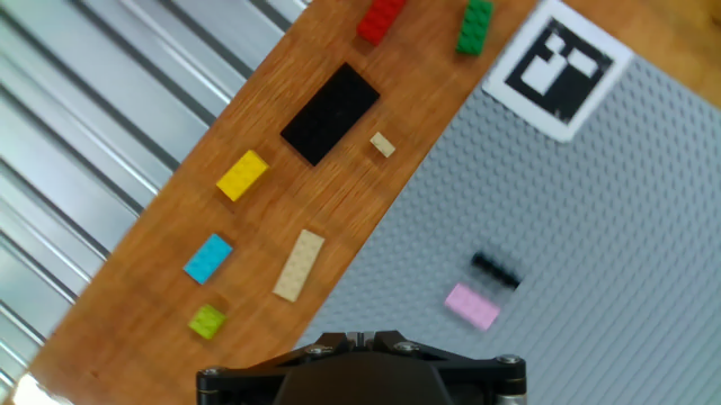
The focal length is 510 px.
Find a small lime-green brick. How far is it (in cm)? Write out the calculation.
Pixel: (206, 322)
Opposite edges: (198, 333), (215, 310)
Size in pixels = sqrt((215 - 198)**2 + (333 - 310)**2) = 29 px
Real size ~ 1.9 cm
Distance = focal length * real size / size in pixels = 510 * 1.9 / 29 = 33.4 cm
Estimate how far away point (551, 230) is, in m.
0.337
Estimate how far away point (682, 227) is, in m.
0.337
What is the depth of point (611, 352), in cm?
33.6
